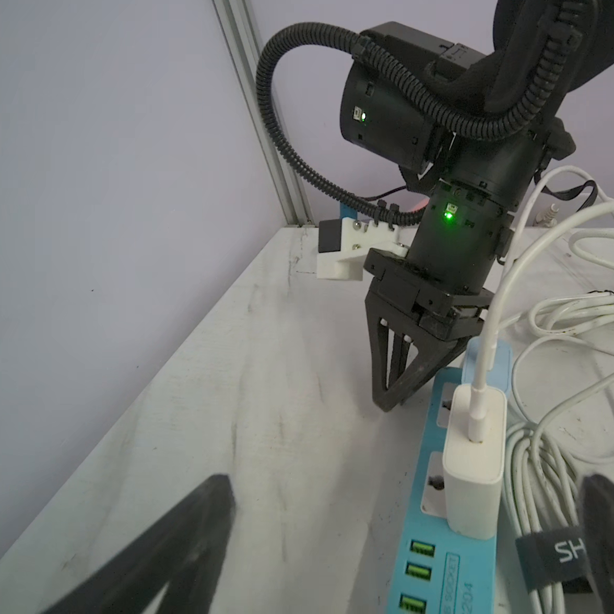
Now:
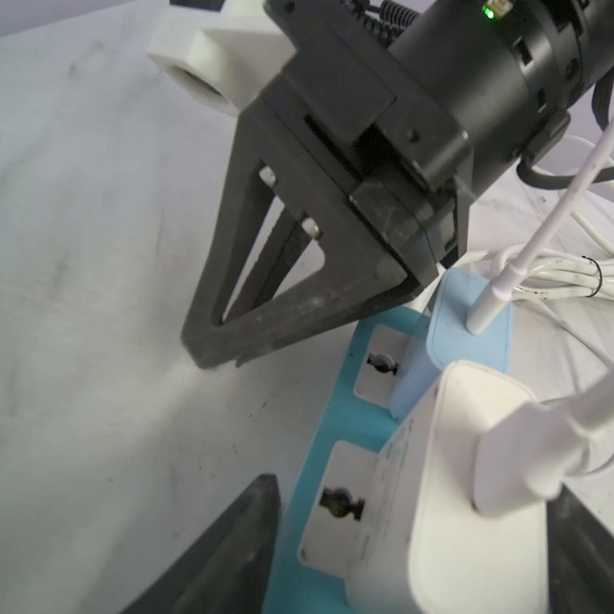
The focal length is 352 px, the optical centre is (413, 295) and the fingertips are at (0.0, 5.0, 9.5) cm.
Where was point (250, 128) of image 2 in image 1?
[370, 305]
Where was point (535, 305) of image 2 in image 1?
[567, 340]
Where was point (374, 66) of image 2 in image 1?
[408, 279]
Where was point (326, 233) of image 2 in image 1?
[414, 339]
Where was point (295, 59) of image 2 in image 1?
[378, 284]
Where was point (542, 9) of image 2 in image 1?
[469, 202]
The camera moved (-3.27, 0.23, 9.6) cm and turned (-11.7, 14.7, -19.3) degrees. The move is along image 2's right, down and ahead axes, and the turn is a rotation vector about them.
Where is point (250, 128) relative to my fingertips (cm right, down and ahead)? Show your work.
In image 1: (370, 305)
Lens distortion: small, but non-square pixels can throw off triangulation
Depth by eye ≈ 11.0 cm
Right of the camera ≈ -5.1 cm
Down from the camera ≈ -4.9 cm
From the fingertips = (right, down, depth) - fingertips = (-5.1, -4.9, 11.0) - (0.0, 5.0, 9.5) = (-5.1, -9.9, 1.5) cm
Between the fingers? no
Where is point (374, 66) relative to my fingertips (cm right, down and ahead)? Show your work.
In image 1: (408, 279)
Lens distortion: small, but non-square pixels can throw off triangulation
Depth by eye ≈ 9.3 cm
Right of the camera ≈ -1.0 cm
Down from the camera ≈ -5.7 cm
From the fingertips = (right, down, depth) - fingertips = (-1.0, -5.7, 9.3) - (0.0, 5.0, 9.5) = (-1.0, -10.7, -0.2) cm
Between the fingers? no
